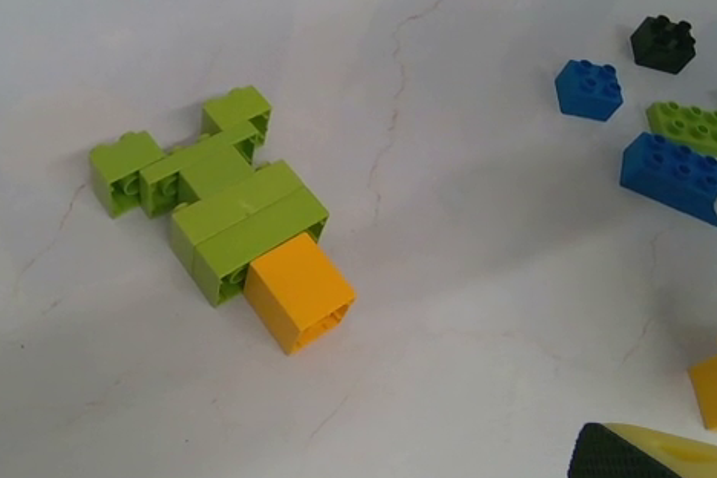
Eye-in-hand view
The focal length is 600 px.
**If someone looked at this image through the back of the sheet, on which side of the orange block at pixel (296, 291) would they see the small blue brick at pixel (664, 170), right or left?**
left

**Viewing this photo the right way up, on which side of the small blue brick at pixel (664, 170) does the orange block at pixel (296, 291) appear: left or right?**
left

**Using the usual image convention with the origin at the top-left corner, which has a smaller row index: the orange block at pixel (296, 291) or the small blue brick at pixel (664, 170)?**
the small blue brick

